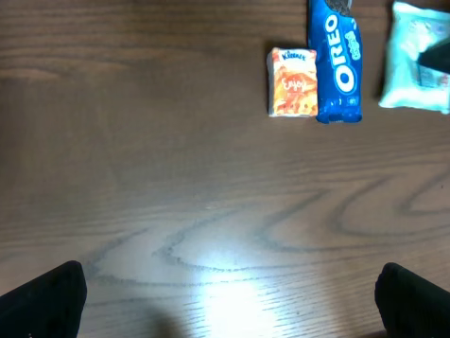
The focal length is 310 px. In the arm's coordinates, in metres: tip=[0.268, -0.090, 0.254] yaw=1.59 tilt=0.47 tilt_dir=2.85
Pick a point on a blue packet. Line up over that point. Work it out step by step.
Blue packet: pixel (335, 37)
Going straight down, the gripper lands at: (193, 196)
Error right in the picture: about 0.153 m
Error up in the picture: about 0.180 m
Picture right, in the arm's axes = (cos(yaw), sin(yaw)) = (cos(1.59), sin(1.59)) = (-0.019, 1.000)
Picture up, in the arm's axes = (-sin(yaw), cos(yaw)) = (-1.000, -0.019)
Move = error right * picture right + error up * picture up = 0.153 * (-0.019, 1.000) + 0.180 * (-1.000, -0.019) = (-0.183, 0.150) m
New position = tip + move = (0.268, -0.090) + (-0.183, 0.150) = (0.085, 0.060) m
Distance to move = sqrt((-0.183)^2 + 0.150^2) = 0.237 m
Lined up before the move (within 0.02 m)? 0.237 >= 0.02, so no
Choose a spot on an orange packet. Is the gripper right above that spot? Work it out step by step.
Orange packet: pixel (290, 62)
Going straight down, the gripper lands at: (193, 196)
Error right in the picture: about 0.104 m
Error up in the picture: about 0.150 m
Picture right, in the arm's axes = (cos(yaw), sin(yaw)) = (cos(1.59), sin(1.59)) = (-0.019, 1.000)
Picture up, in the arm's axes = (-sin(yaw), cos(yaw)) = (-1.000, -0.019)
Move = error right * picture right + error up * picture up = 0.104 * (-0.019, 1.000) + 0.150 * (-1.000, -0.019) = (-0.152, 0.101) m
New position = tip + move = (0.268, -0.090) + (-0.152, 0.101) = (0.116, 0.011) m
Distance to move = sqrt((-0.152)^2 + 0.101^2) = 0.182 m
Lined up (within 0.02 m)? 0.182 >= 0.02, so no
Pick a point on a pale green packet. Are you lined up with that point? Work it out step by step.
Pale green packet: pixel (419, 86)
Going straight down, the gripper lands at: (193, 196)
Error right in the picture: about 0.270 m
Error up in the picture: about 0.134 m
Picture right, in the arm's axes = (cos(yaw), sin(yaw)) = (cos(1.59), sin(1.59)) = (-0.019, 1.000)
Picture up, in the arm's axes = (-sin(yaw), cos(yaw)) = (-1.000, -0.019)
Move = error right * picture right + error up * picture up = 0.270 * (-0.019, 1.000) + 0.134 * (-1.000, -0.019) = (-0.139, 0.267) m
New position = tip + move = (0.268, -0.090) + (-0.139, 0.267) = (0.129, 0.177) m
Distance to move = sqrt((-0.139)^2 + 0.267^2) = 0.301 m
Lined up (within 0.02 m)? 0.301 >= 0.02, so no
